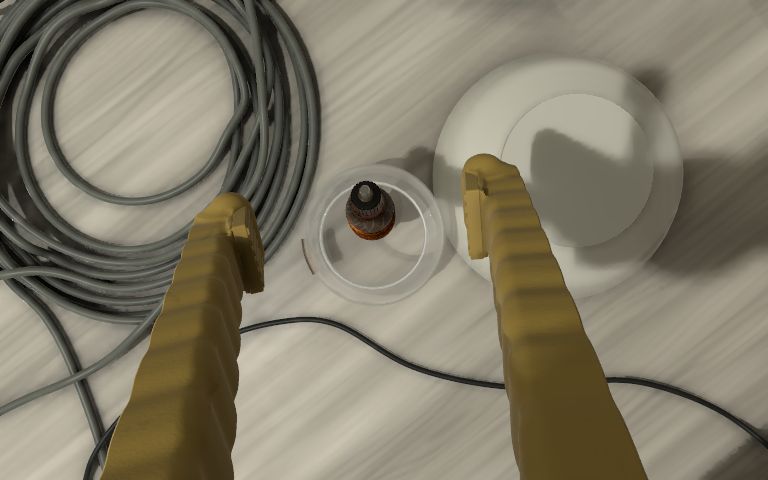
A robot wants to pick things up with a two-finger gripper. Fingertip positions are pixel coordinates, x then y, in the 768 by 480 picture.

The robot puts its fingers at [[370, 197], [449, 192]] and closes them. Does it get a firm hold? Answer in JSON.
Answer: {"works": false, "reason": "finger_hits_object"}

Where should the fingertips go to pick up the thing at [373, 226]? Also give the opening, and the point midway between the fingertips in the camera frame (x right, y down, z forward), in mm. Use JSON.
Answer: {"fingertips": [[328, 211], [406, 206]], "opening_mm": 59, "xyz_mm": [-12, -23, 349]}

